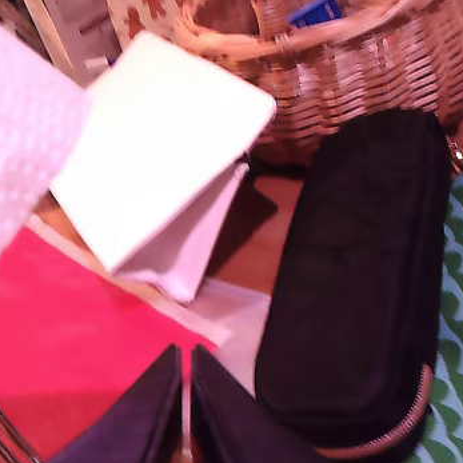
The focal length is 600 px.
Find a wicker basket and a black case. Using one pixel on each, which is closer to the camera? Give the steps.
Wicker basket: at (399, 50), depth ≈ 38.8 cm
Black case: at (346, 359), depth ≈ 26.9 cm
Comparison: 26.9 < 38.8
Answer: black case
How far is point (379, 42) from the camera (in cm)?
38.3
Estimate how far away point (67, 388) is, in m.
0.37
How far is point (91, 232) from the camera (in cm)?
39.7
